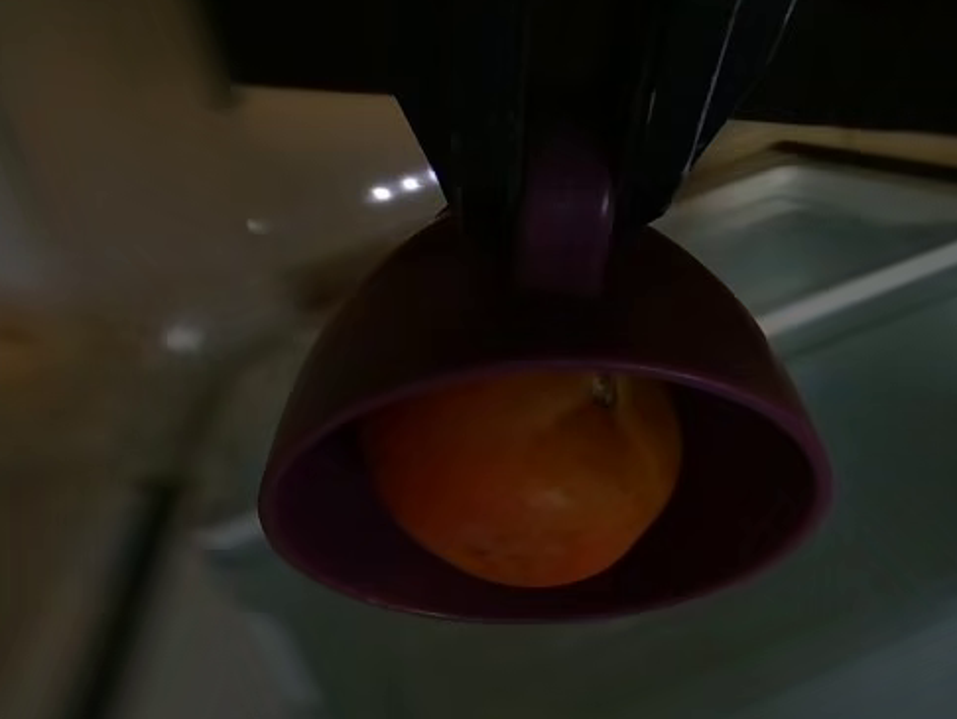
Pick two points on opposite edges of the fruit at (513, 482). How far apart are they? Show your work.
Real span ≈ 4.2 cm
Edges: (378, 498), (681, 463)
Apparent span = √((681 − 378)² + (498 − 463)²) = 305 px
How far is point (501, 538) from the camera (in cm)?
10.3
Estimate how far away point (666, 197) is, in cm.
7.8
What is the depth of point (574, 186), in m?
0.073
